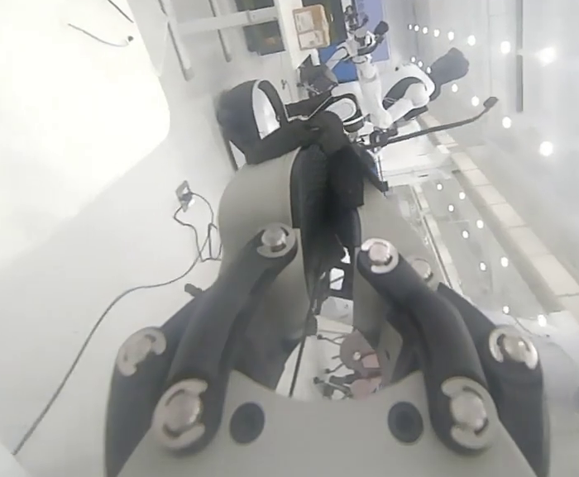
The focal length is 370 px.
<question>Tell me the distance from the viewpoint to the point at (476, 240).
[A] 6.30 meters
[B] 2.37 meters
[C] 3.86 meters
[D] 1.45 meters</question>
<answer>A</answer>
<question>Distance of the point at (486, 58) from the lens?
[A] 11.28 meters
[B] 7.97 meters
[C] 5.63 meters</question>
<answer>C</answer>
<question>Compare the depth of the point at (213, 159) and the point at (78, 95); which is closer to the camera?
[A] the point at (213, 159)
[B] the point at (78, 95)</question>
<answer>B</answer>
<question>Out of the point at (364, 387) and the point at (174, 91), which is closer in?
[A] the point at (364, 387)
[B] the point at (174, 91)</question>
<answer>B</answer>
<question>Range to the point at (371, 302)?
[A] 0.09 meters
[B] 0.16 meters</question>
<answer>A</answer>
